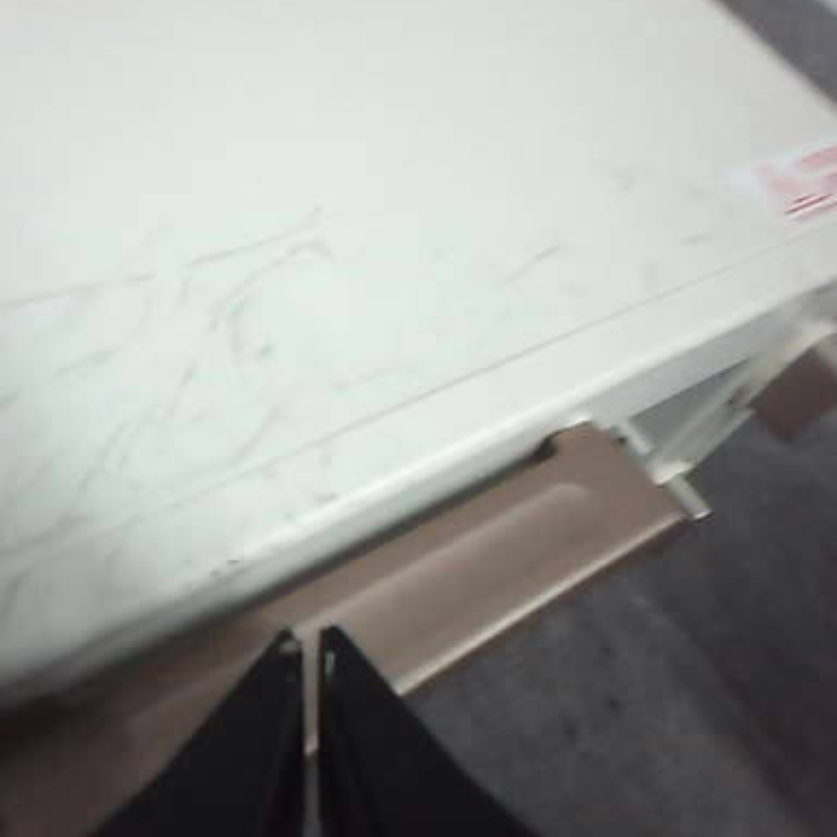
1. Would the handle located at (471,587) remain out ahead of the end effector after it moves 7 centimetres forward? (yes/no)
no
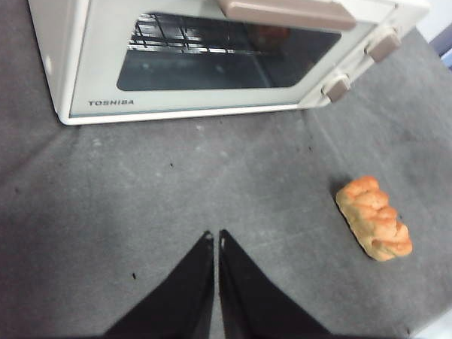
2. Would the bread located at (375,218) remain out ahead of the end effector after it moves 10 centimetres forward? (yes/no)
yes
